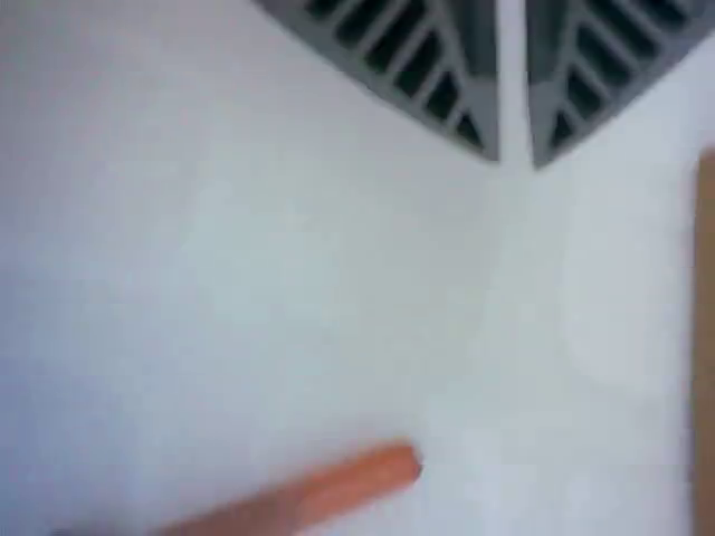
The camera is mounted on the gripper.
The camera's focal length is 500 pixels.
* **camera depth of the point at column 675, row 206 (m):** 0.182
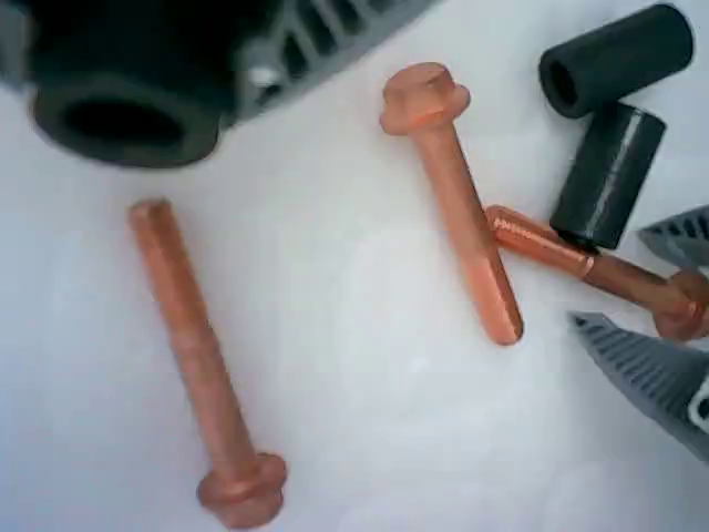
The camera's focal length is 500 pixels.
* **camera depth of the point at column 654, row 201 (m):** 0.194
